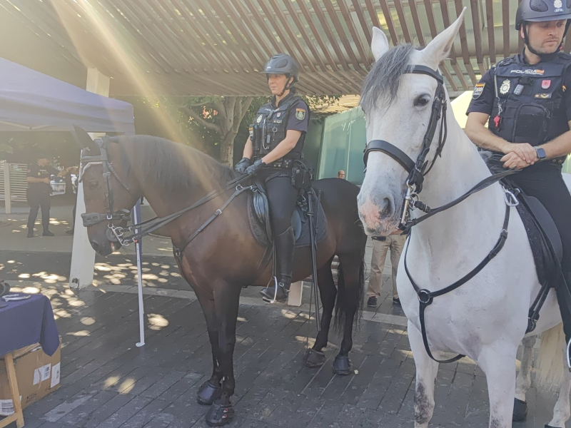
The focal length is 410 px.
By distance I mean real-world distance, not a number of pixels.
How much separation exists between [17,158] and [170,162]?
19444 millimetres

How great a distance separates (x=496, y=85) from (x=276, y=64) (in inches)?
70.6

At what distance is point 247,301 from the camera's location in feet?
20.4

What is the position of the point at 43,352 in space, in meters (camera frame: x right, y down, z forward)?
(-2.11, 1.21, 3.56)

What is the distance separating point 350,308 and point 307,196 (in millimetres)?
1391

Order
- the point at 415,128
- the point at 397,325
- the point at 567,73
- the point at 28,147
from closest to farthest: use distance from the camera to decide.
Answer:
the point at 415,128, the point at 567,73, the point at 397,325, the point at 28,147

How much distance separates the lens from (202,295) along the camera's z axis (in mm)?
3557

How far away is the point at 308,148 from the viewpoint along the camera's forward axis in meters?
15.9

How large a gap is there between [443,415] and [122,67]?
6.38 m

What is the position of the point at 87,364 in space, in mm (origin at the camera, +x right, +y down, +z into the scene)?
(-2018, 1531, 4164)

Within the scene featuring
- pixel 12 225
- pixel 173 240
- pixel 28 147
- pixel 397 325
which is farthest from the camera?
pixel 28 147

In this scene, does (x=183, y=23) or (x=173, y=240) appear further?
(x=183, y=23)

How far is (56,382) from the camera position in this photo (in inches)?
145

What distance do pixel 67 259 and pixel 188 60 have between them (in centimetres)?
493

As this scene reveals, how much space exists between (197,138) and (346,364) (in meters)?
13.0

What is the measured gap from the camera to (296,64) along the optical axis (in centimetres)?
371

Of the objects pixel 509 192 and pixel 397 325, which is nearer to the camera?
pixel 509 192

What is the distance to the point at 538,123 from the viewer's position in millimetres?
2312

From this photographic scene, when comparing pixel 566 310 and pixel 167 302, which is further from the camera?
pixel 167 302

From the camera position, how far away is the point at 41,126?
6.15m

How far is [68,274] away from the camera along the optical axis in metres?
7.34

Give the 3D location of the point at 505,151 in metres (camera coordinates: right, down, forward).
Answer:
(1.24, -0.35, 2.29)

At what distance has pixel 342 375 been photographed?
4082 millimetres
